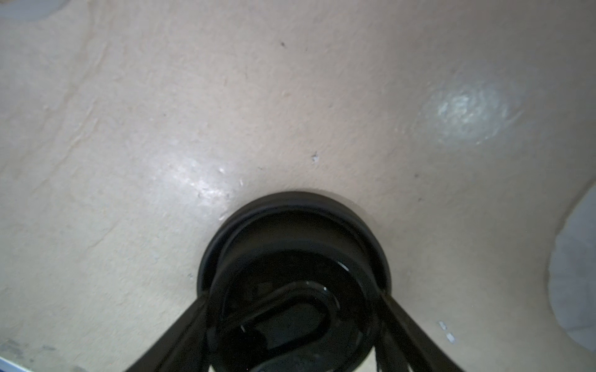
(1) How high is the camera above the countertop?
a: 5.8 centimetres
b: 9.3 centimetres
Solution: b
